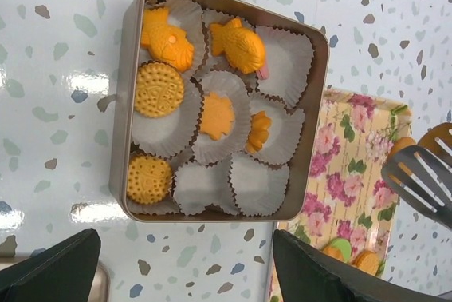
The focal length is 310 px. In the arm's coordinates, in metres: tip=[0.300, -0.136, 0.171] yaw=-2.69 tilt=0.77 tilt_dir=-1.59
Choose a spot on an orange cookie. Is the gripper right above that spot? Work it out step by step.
Orange cookie: at (150, 173)
Going straight down, the gripper lands at: (126, 185)
Gap right in the picture ≈ 0.023 m
Gap up in the picture ≈ 0.010 m
Picture right, in the arm's axes = (cos(yaw), sin(yaw)) = (cos(-2.69), sin(-2.69)) = (-0.900, -0.436)
Picture up, in the arm's axes = (-sin(yaw), cos(yaw)) = (0.436, -0.900)
Move = gap right × picture right + gap up × picture up = 0.023 × (-0.900, -0.436) + 0.010 × (0.436, -0.900) = (-0.016, -0.019) m
Goal = tip + move = (0.300, -0.136) + (-0.016, -0.019) = (0.284, -0.155) m
Distance to move = √((-0.016)² + (-0.019)²) = 0.025 m
Lined up (within 0.02 m)? 0.025 ≥ 0.02, so no
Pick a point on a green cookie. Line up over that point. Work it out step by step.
Green cookie: at (339, 243)
Going straight down, the gripper lands at: (126, 185)
Gap right in the picture ≈ 0.280 m
Gap up in the picture ≈ -0.098 m
Picture right, in the arm's axes = (cos(yaw), sin(yaw)) = (cos(-2.69), sin(-2.69)) = (-0.900, -0.436)
Picture up, in the arm's axes = (-sin(yaw), cos(yaw)) = (0.436, -0.900)
Move = gap right × picture right + gap up × picture up = 0.280 × (-0.900, -0.436) + (-0.098) × (0.436, -0.900) = (-0.295, -0.034) m
Goal = tip + move = (0.300, -0.136) + (-0.295, -0.034) = (0.005, -0.170) m
Distance to move = √((-0.295)² + (-0.034)²) = 0.297 m
Lined up already (within 0.02 m)? 0.297 ≥ 0.02, so no
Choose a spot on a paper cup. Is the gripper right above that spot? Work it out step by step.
Paper cup: at (259, 185)
Going straight down, the gripper lands at: (126, 185)
Gap right in the picture ≈ 0.153 m
Gap up in the picture ≈ -0.013 m
Picture right, in the arm's axes = (cos(yaw), sin(yaw)) = (cos(-2.69), sin(-2.69)) = (-0.900, -0.436)
Picture up, in the arm's axes = (-sin(yaw), cos(yaw)) = (0.436, -0.900)
Move = gap right × picture right + gap up × picture up = 0.153 × (-0.900, -0.436) + (-0.013) × (0.436, -0.900) = (-0.143, -0.055) m
Goal = tip + move = (0.300, -0.136) + (-0.143, -0.055) = (0.157, -0.191) m
Distance to move = √((-0.143)² + (-0.055)²) = 0.153 m
Lined up (within 0.02 m)? 0.153 ≥ 0.02, so no
